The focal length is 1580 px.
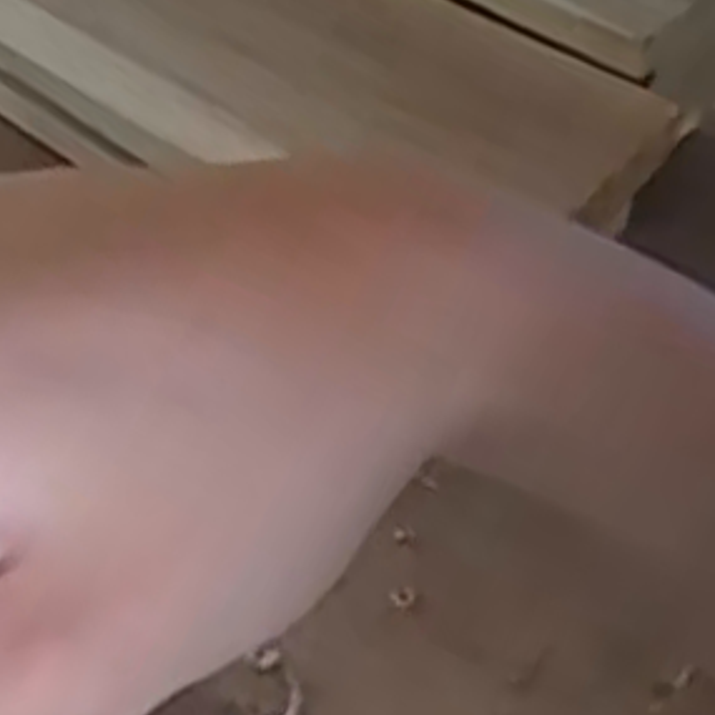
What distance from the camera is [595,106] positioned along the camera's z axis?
1.444 ft

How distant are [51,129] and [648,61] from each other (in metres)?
0.216

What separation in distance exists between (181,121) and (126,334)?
30.1 cm

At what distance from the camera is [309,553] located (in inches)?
8.34

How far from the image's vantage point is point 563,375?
227 millimetres

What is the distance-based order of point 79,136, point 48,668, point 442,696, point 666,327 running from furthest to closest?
point 79,136 → point 442,696 → point 666,327 → point 48,668

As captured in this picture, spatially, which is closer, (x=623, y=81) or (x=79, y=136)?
(x=623, y=81)

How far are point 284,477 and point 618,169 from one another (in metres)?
0.245

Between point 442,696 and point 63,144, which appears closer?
point 442,696

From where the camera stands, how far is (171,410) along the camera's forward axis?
7.76 inches

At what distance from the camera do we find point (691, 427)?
0.821 ft

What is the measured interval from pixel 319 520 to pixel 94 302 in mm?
42

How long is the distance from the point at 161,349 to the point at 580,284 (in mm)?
68

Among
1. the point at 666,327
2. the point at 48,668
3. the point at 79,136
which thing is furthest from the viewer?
the point at 79,136

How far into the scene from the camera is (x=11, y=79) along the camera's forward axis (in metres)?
0.551

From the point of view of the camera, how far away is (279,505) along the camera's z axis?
0.206 m

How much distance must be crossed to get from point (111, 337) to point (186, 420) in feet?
0.046

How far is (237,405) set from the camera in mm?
199

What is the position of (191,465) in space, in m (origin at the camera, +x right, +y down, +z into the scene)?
(-0.021, 0.013, 0.199)

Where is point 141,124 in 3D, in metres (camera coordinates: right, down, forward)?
(-0.070, -0.076, 0.509)

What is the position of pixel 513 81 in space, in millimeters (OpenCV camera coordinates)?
(45, -79, 453)

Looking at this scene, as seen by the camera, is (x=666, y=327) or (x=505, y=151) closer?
(x=666, y=327)

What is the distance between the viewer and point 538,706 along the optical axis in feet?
1.357
